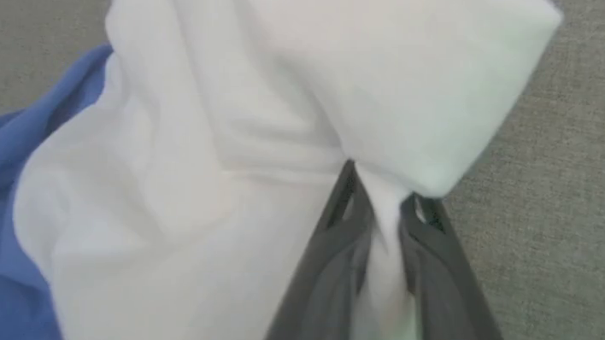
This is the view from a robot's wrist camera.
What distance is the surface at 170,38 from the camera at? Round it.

About 13 cm from the camera.

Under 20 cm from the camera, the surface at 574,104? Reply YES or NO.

YES.

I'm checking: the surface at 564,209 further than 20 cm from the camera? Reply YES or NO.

NO.

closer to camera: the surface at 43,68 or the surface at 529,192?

Looks like the surface at 529,192.

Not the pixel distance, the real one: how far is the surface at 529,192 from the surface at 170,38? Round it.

They're about 12 cm apart.

